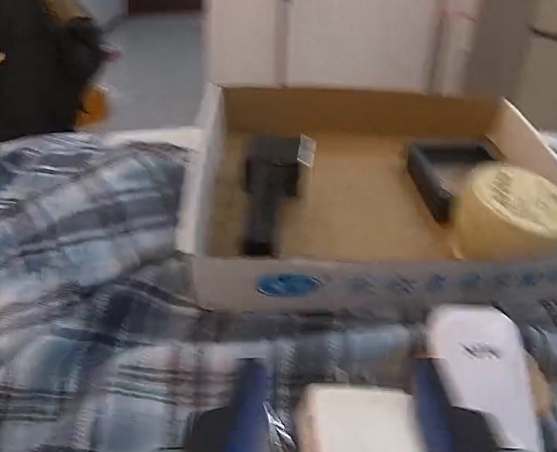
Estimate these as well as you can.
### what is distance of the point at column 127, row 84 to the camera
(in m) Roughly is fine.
2.6 metres

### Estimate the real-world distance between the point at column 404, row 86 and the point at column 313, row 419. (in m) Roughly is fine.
1.7 metres

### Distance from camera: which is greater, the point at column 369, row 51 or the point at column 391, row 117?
the point at column 369, row 51

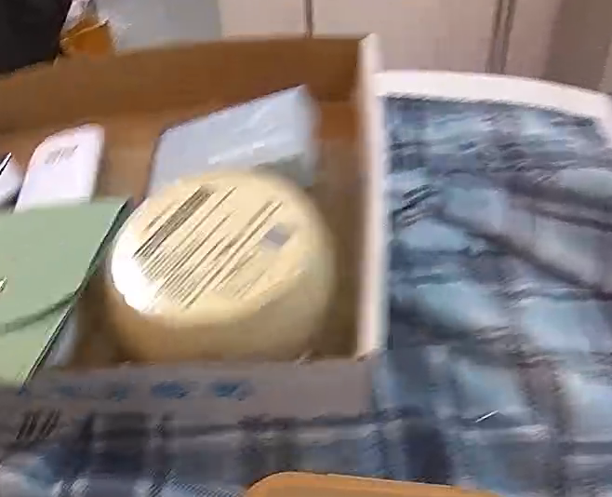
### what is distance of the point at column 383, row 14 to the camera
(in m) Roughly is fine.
1.5 metres

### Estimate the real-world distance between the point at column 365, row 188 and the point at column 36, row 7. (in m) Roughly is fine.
1.3 metres

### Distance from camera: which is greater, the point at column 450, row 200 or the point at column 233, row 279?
the point at column 450, row 200

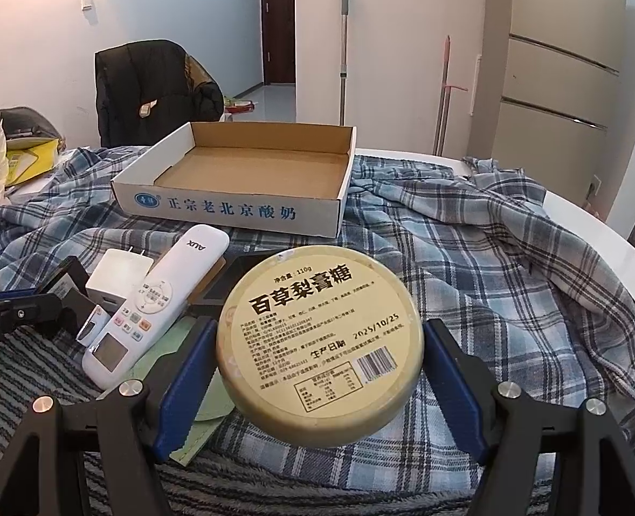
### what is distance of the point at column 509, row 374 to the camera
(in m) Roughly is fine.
0.2 metres

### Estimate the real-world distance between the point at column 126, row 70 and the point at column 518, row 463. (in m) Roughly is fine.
1.7 metres

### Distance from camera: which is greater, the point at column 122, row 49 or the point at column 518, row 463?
the point at column 122, row 49

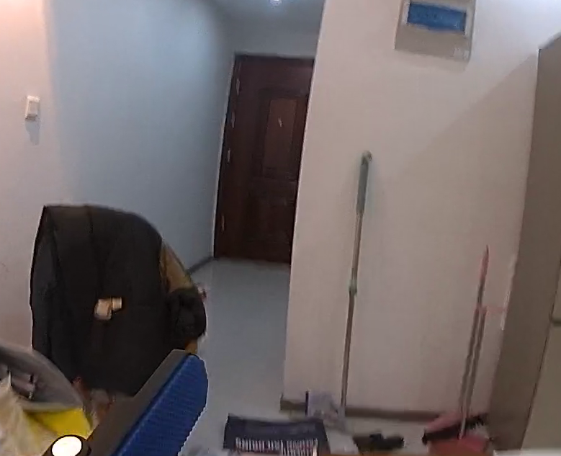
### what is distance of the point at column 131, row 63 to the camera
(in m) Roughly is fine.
2.6 metres

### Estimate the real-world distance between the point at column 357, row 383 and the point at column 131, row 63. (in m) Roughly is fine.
2.3 metres

